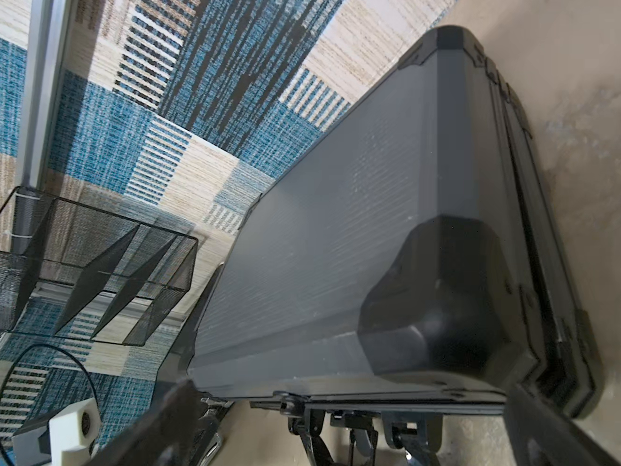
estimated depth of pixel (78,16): 44.2 cm
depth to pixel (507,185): 14.7 cm
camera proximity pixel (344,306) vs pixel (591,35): pixel (344,306)
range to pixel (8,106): 54.0 cm
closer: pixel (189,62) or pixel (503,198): pixel (503,198)
